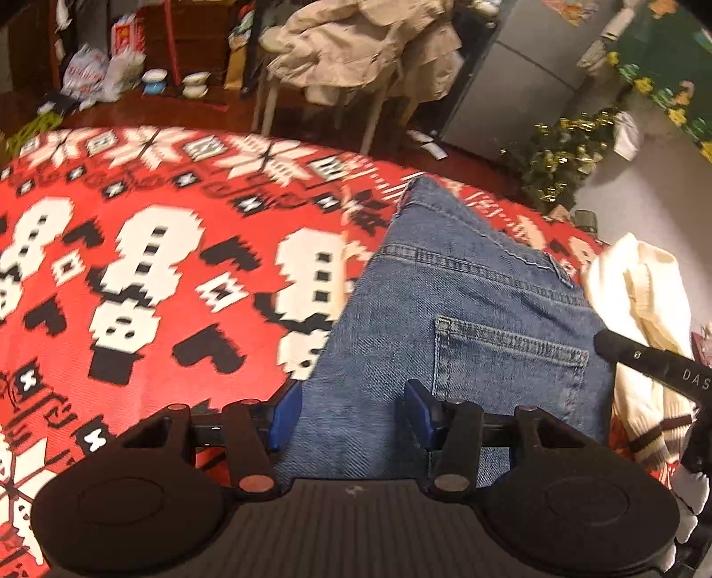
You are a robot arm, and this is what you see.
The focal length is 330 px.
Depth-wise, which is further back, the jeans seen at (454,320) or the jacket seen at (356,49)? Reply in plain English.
That's the jacket.
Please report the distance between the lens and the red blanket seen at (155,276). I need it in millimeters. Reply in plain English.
Its depth is about 198 mm.
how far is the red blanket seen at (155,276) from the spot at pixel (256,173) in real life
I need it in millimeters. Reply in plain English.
Just about 137 mm.
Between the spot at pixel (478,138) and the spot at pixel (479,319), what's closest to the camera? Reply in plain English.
The nearer one is the spot at pixel (479,319).
